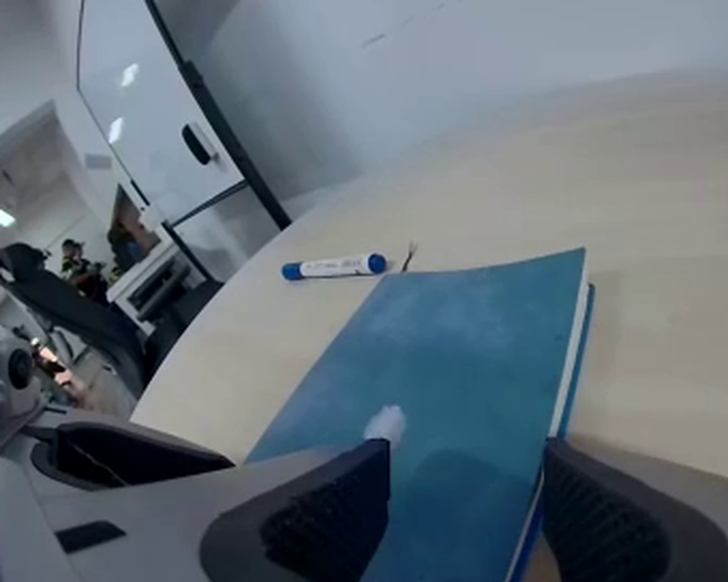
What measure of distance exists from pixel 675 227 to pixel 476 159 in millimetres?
287

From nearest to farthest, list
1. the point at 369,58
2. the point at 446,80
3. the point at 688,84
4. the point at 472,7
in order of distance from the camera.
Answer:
the point at 688,84
the point at 472,7
the point at 446,80
the point at 369,58

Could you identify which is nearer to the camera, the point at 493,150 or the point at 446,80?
the point at 493,150

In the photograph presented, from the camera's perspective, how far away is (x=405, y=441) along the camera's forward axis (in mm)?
128

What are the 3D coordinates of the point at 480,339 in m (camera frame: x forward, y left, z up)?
(0.134, -0.050, -0.022)

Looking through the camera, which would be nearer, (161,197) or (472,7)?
(472,7)

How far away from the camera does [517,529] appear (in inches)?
3.52

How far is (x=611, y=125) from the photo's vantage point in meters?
0.270

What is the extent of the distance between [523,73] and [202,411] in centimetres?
76.4

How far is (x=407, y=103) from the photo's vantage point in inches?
29.95

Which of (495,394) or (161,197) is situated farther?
(161,197)

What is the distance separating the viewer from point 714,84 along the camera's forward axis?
22.4 centimetres

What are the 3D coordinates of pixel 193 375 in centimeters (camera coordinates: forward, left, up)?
(33.5, 18.0, -8.7)

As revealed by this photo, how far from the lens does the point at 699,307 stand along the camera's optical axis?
9.2 cm

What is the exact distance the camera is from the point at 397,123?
82.4cm

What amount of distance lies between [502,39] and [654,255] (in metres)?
0.642

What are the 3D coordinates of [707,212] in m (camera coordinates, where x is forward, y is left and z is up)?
(0.118, -0.198, 0.047)

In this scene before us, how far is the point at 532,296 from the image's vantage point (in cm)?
13.1

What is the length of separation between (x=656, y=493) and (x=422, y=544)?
3.33 inches

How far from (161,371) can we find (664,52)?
94.4 cm

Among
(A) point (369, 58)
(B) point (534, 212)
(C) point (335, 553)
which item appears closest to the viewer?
(C) point (335, 553)

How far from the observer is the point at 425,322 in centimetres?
15.9

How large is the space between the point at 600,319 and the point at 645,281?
34mm
